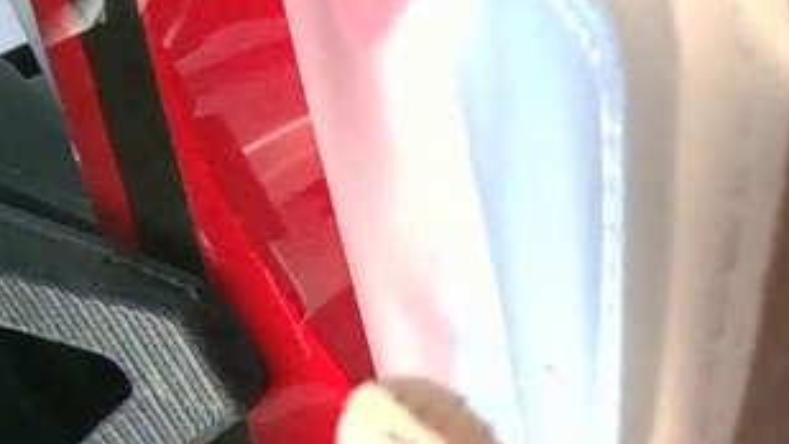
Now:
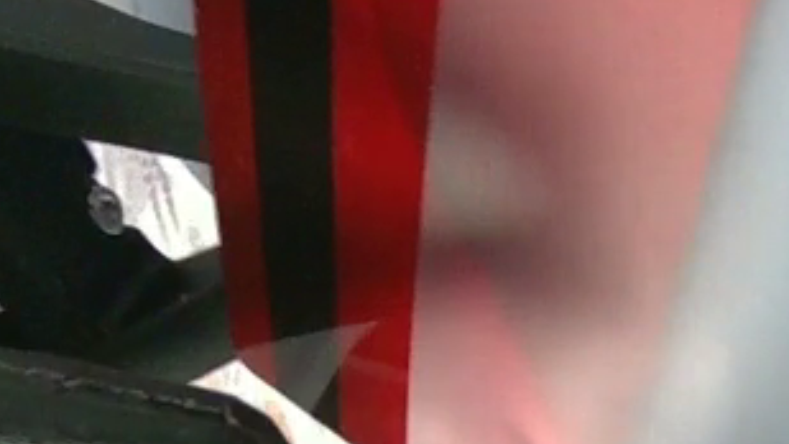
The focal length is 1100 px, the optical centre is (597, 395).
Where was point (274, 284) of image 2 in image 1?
moved
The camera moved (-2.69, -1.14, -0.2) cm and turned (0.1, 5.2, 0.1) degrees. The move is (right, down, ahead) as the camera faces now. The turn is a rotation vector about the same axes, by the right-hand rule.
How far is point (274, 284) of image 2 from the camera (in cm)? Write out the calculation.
In image 1: it moved, so can't triangulate
Depth by eye ≈ 10.9 cm
